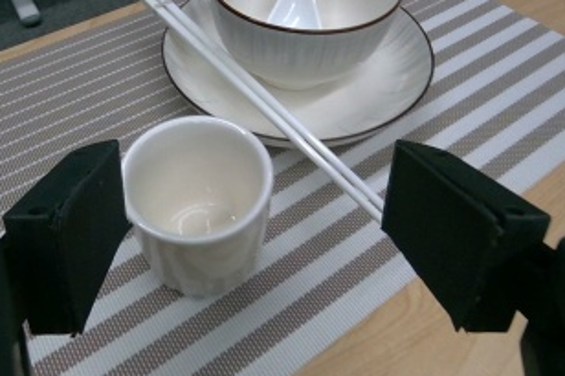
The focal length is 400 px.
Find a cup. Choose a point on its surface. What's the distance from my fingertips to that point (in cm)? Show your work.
Where the fingertips would meet: pixel (248, 164), depth ≈ 10.8 cm
Cup: pixel (197, 202), depth ≈ 23.0 cm
Forward = object depth - fingertip depth = 23.0 - 10.8 = 12.2 cm
Right of the fingertips ≈ -2.4 cm
Down from the fingertips ≈ 1.7 cm
Straight-line distance = √(forward² + right² + down²) = √(12.2² + (-2.4)² + 1.7²) = 12.5 cm
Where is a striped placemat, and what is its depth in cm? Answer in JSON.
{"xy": [437, 118], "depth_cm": 27.3}
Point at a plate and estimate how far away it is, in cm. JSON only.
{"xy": [382, 79], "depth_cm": 27.8}
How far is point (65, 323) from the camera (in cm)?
7.6
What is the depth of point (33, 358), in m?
0.187
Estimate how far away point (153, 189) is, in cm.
19.9
